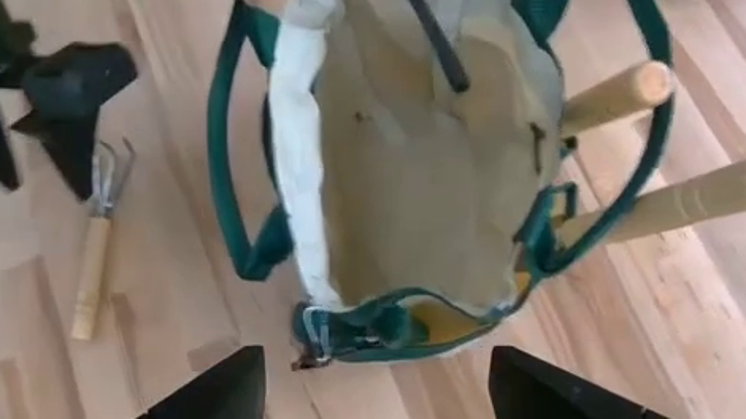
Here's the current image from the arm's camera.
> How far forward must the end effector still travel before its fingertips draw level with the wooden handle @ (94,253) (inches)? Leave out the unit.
11.0
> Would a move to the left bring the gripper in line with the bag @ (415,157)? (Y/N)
N
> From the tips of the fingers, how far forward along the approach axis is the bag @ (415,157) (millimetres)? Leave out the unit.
286
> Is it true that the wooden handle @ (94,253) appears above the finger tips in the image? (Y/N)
Y
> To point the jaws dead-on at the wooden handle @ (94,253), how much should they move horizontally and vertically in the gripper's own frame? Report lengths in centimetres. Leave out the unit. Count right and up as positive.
(-19.9, -6.6)
